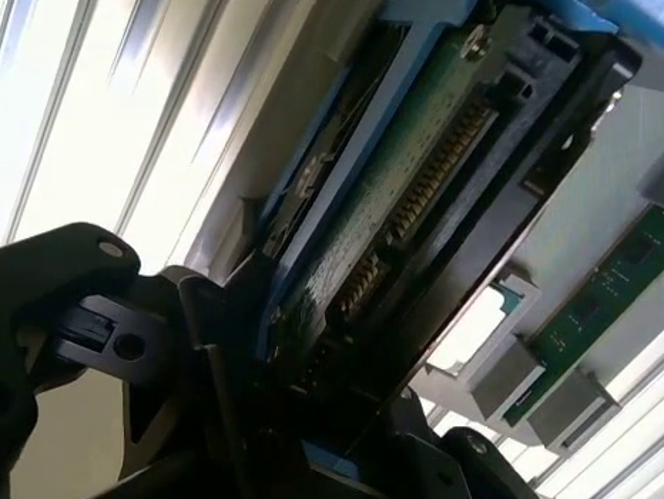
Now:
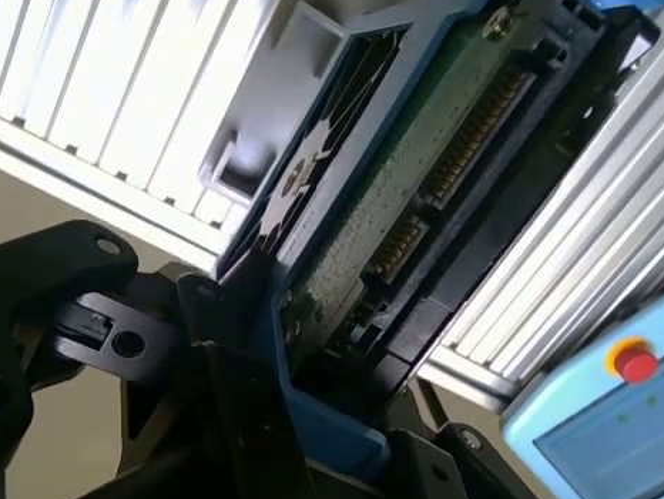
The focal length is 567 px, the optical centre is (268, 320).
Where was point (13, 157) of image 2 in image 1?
out of view
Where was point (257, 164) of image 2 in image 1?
hidden
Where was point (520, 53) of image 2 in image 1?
moved
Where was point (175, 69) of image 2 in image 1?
[130, 86]
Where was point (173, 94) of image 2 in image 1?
[127, 132]
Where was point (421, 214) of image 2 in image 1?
moved
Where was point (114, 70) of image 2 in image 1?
[16, 89]
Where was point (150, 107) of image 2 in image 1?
[87, 155]
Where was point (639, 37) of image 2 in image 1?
moved
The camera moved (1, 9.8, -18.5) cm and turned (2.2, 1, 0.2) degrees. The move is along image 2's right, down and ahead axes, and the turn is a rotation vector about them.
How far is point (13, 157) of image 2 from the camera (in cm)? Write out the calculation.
In image 1: out of view, so can't triangulate
Depth ≈ 42.6 cm
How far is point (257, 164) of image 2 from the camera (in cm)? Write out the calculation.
In image 1: hidden, so can't triangulate
Depth ≈ 42.0 cm
